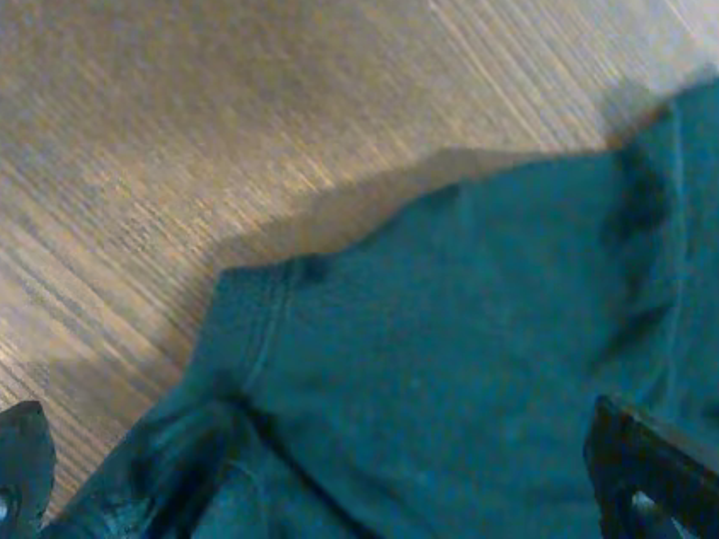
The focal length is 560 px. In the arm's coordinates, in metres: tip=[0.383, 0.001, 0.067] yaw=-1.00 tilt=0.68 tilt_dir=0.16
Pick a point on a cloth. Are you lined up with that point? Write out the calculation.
Cloth: at (411, 357)
Where the gripper would land, going straight down: (242, 383)
Error right in the picture ≈ 0.057 m
Error up in the picture ≈ 0.007 m
Picture right, in the arm's axes = (cos(yaw), sin(yaw)) = (cos(-1.00), sin(-1.00)) = (0.540, -0.841)
Picture up, in the arm's axes = (-sin(yaw), cos(yaw)) = (0.841, 0.540)
Move = error right · picture right + error up · picture up = 0.057 · (0.540, -0.841) + 0.007 · (0.841, 0.540) = (0.037, -0.044) m
Target = tip + move = (0.383, 0.001) + (0.037, -0.044) = (0.420, -0.043) m
Distance to move = √(0.037² + (-0.044)²) = 0.057 m
Lined up (within 0.02 m)? 0.057 ≥ 0.02, so no
